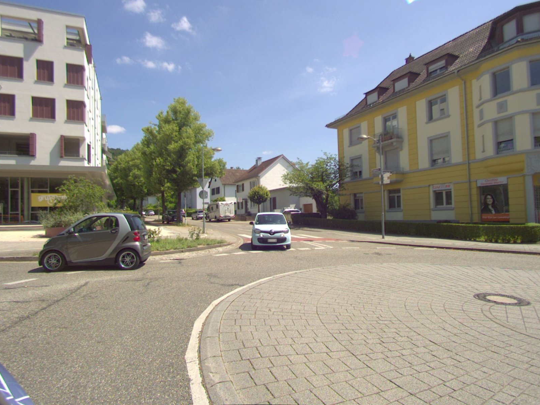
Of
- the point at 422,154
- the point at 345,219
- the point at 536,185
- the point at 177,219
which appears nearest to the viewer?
the point at 536,185

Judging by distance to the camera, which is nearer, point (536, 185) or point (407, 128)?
point (536, 185)

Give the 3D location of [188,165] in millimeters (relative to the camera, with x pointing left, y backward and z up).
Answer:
(7619, -31134, 3321)

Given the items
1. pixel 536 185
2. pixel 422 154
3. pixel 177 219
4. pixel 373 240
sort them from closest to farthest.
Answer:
pixel 373 240 < pixel 536 185 < pixel 422 154 < pixel 177 219

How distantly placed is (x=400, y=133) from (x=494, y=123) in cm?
784

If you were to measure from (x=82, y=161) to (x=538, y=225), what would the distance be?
29929 mm

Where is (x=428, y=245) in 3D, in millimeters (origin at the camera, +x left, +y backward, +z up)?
(-7063, -15216, -1860)

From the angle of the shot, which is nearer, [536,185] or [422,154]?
[536,185]

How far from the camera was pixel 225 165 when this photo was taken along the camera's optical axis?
35.8m

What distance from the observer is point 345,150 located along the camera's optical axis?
3501cm

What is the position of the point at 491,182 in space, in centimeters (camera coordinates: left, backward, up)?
(-1425, -2201, 126)

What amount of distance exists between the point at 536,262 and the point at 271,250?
8777 mm

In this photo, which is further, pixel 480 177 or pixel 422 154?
pixel 422 154

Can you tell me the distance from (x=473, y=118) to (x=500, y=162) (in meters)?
3.75

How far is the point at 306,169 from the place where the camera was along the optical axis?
34.1m

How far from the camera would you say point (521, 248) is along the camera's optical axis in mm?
13685

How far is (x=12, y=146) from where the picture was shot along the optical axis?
27.1 metres

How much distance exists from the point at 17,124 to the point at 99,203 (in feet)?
36.7

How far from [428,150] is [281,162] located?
3106 cm

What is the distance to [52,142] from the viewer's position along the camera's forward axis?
25.8 meters

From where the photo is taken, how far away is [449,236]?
1824 centimetres

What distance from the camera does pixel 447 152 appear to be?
25.0m

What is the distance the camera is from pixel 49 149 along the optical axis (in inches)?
1011
